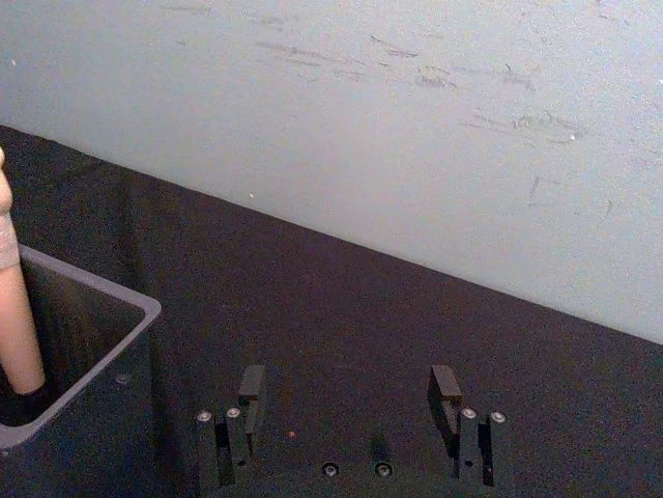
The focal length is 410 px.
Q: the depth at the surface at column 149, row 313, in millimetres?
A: Roughly 121 mm.
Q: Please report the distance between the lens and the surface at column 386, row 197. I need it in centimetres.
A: Approximately 38.9 cm.
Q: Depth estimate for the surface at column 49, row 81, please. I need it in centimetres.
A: Close to 43.5 cm.
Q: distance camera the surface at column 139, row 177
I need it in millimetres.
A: Roughly 433 mm.
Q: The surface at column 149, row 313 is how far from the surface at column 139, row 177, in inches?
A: It comes to 14.1 in.
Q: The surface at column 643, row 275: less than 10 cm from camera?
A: no
